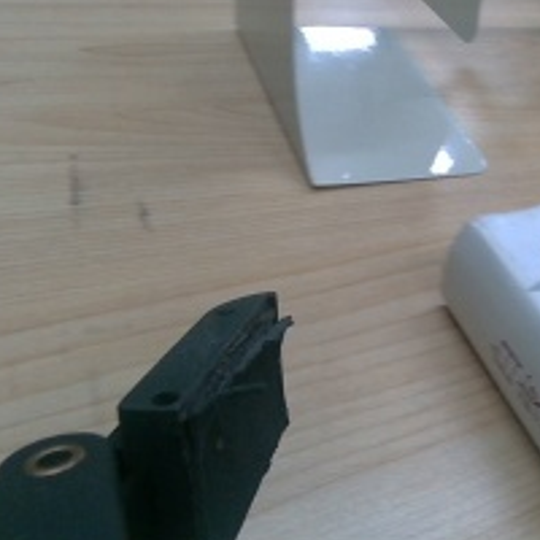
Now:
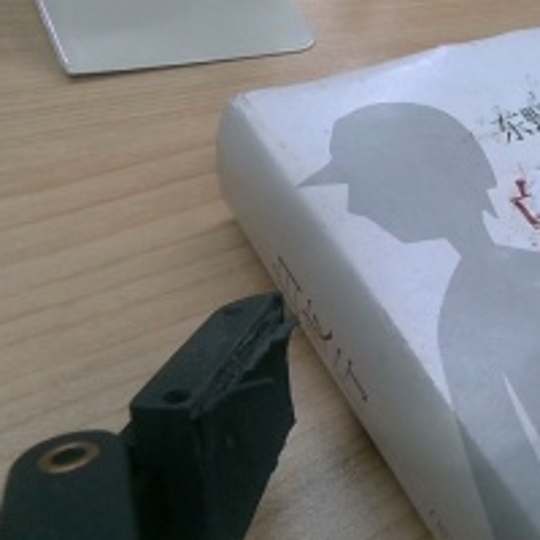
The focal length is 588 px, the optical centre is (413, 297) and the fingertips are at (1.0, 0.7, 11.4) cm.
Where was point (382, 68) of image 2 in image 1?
out of view
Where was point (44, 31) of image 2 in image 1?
[296, 151]
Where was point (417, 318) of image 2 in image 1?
out of view
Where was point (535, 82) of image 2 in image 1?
out of view
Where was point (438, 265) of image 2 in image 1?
out of view
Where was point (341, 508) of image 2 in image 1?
out of view
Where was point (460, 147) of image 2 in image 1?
out of view
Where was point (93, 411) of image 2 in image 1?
[354, 444]
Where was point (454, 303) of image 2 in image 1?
out of view
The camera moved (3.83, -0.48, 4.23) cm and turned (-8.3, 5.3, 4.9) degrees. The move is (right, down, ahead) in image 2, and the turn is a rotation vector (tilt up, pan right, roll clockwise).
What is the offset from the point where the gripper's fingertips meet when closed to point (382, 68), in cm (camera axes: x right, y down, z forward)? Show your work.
Match in image 1: out of view, so can't triangulate
Depth ~ 14.4 cm
Right of the camera = (x - centre x) * depth / focal length = (382 - 413) * 14.4 / 588 = -0.8 cm
Down from the camera = (y - centre y) * depth / focal length = (68 - 297) * 14.4 / 588 = -5.6 cm
Offset = (right, down, depth) - fingertips = (-0.8, -5.6, 14.4) - (1.0, 0.7, 11.4) = (-1.8, -6.3, 3.0) cm
Between the fingers? no
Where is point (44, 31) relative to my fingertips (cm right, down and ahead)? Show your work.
Match in image 1: (296, 151)
Lens distortion: small
With the camera's turn undone = (296, 151) rotated by (8.3, -5.3, -4.9) degrees = (214, 66)
Shift in x = 214 - 44 = 170 px
Pixels from centre = 214 - 413 = -199 px
Depth = (focal length * move right - pixels from centre * move ahead) / shift = (588 * 3.83 - (-199) * 4.23) / 170 = (2252.04 - (-841.77)) / 170 = 3093.81 / 170 = 18.2 cm
Right of the camera ~ -11.6 cm
Down from the camera ~ -8.4 cm
Offset = (right, down, depth) - fingertips = (-11.6, -8.4, 18.2) - (1.0, 0.7, 11.4) = (-12.6, -9.1, 6.8) cm
Between the fingers? no
